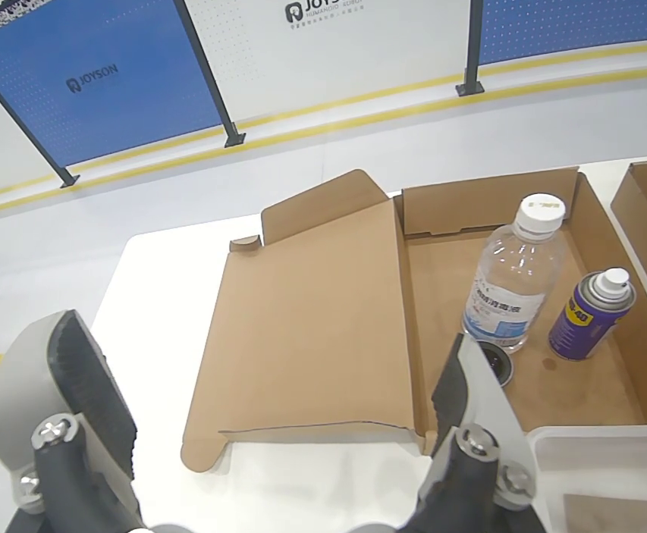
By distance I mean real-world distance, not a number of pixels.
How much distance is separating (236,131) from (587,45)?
6.823 ft

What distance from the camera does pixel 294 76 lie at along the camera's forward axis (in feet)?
7.689

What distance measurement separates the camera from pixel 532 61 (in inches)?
90.71

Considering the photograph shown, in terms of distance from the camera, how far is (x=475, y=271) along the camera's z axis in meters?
0.486

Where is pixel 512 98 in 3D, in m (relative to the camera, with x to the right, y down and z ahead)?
(1.016, -0.905, 2.199)

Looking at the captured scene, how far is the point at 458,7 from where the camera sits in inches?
82.42

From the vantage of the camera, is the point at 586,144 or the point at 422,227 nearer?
the point at 422,227

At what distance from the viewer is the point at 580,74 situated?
2.199 meters

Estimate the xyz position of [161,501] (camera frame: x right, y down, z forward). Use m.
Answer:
(-0.180, 0.263, 0.354)

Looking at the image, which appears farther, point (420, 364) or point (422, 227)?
point (422, 227)

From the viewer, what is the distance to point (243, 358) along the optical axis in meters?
0.440

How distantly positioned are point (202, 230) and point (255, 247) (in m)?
0.141

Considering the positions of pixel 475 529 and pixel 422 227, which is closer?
pixel 475 529

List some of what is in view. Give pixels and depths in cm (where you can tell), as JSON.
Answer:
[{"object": "blue spray can", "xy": [588, 314], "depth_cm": 33.9}, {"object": "water bottle", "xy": [512, 274]}]

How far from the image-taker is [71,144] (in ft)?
8.562

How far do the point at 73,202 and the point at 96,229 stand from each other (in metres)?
0.576

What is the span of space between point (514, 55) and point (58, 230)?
301.7cm

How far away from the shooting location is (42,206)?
2576 mm
